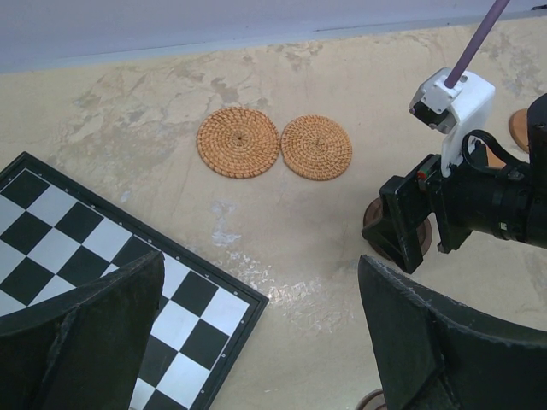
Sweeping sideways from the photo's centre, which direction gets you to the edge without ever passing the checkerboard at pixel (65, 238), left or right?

right

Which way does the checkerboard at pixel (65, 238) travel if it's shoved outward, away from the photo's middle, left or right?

left

